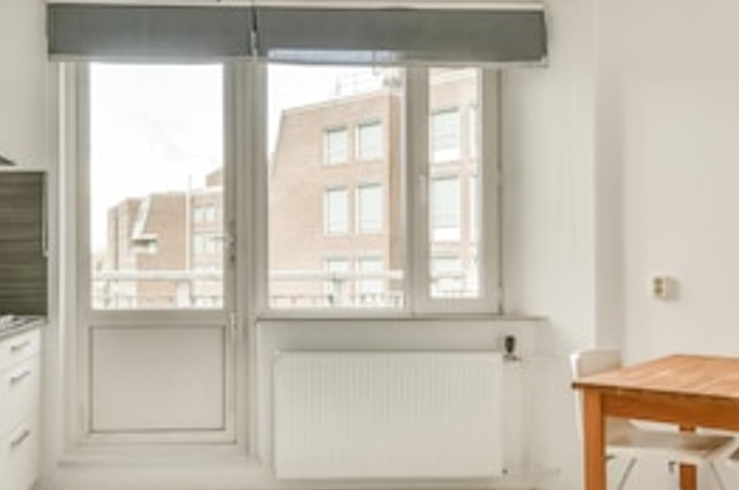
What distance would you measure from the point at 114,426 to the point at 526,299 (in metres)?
2.28

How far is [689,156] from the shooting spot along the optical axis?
3.89 meters

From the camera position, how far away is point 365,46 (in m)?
3.94

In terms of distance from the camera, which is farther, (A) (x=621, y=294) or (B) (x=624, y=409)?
(A) (x=621, y=294)

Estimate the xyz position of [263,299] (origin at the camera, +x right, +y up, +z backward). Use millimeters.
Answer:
(-583, -293, -3931)

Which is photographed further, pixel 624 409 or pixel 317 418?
pixel 317 418

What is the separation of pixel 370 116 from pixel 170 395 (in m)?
1.83

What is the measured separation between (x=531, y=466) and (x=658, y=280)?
1.13 metres

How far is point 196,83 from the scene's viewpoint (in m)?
3.90

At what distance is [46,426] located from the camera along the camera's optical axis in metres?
3.49

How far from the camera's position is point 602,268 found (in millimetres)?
4005

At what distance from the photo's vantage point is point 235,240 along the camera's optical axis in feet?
12.8

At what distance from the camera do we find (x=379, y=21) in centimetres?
396

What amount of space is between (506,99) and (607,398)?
1.91m

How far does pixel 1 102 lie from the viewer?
3559 millimetres

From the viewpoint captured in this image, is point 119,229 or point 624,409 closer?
point 624,409

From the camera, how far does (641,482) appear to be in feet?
12.9

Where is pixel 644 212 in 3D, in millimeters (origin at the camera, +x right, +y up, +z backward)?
(1291, 152, -3979)

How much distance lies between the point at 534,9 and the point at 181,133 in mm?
1934

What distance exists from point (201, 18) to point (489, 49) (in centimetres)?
149

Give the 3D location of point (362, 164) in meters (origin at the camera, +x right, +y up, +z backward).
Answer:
(-0.07, 0.43, -4.08)
